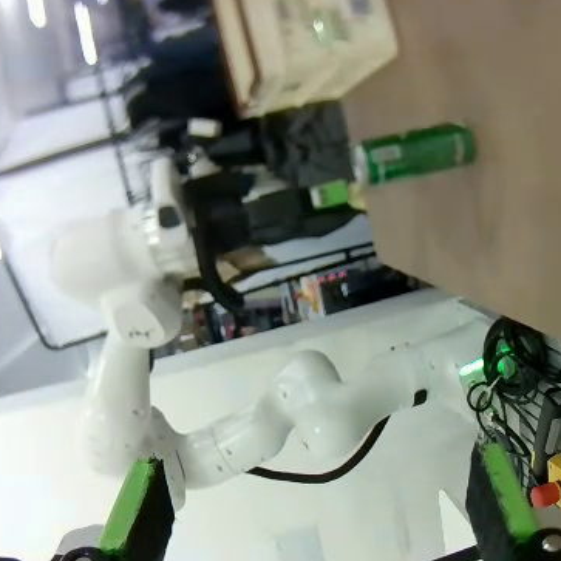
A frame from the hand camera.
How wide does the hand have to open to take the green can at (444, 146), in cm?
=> 4.9 cm.
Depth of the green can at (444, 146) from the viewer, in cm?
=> 58.9 cm.
